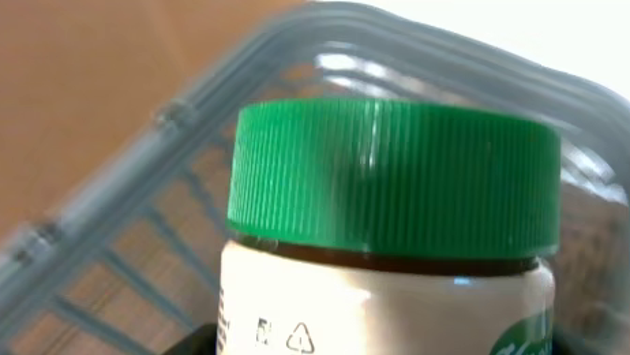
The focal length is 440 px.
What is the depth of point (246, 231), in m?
0.07
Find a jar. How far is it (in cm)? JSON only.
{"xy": [389, 284], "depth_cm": 6.3}
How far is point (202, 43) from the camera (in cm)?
50.4
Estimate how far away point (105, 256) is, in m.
0.26
